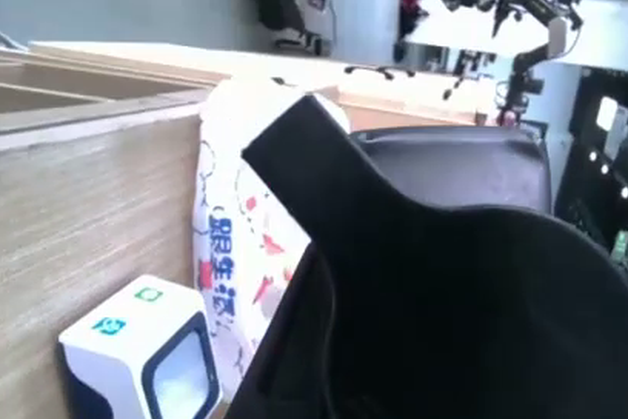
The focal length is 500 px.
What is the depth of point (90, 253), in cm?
33.2
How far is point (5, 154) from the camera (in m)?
0.254
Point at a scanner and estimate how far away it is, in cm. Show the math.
Position in the image: (140, 388)
Opposite edges: (67, 393), (214, 362)
Size in the image = √((214 - 67)² + (393 - 362)²) = 150 px
True size ≈ 10.4 cm
Depth = focal length · true size / size in the image = 500 · 10.4 / 150 = 34.7 cm
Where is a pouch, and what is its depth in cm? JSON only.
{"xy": [237, 221], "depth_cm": 43.7}
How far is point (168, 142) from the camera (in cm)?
39.7
